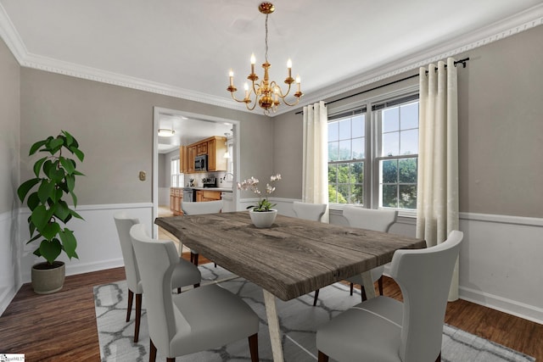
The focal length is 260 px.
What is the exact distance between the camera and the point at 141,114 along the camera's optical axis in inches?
142

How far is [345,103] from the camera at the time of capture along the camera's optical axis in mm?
3664

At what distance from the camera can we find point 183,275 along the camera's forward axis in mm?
1922

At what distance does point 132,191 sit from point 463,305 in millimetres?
3958

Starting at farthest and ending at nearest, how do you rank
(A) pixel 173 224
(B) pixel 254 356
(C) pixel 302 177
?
(C) pixel 302 177, (A) pixel 173 224, (B) pixel 254 356

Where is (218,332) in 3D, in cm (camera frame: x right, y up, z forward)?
(-24, -68, 117)

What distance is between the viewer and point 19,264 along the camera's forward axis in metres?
2.81

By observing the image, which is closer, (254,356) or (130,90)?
(254,356)

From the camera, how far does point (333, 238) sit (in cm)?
161

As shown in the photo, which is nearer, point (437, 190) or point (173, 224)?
point (173, 224)

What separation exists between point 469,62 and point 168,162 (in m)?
11.5

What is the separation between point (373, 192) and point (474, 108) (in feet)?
4.49

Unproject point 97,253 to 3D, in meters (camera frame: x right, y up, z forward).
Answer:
(-2.19, -0.91, 3.27)

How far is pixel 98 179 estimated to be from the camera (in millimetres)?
3289

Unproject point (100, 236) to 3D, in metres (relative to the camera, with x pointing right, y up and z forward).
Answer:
(-2.17, -0.70, 3.29)

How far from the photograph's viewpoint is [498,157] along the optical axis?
7.60 ft

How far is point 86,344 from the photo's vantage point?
1.80 metres

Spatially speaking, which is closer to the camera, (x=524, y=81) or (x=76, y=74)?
(x=524, y=81)

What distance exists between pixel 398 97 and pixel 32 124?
424cm

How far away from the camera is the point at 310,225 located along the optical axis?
2078mm

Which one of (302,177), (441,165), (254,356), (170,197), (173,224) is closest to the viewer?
(254,356)

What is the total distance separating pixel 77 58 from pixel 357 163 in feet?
11.9

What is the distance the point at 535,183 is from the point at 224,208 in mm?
4497
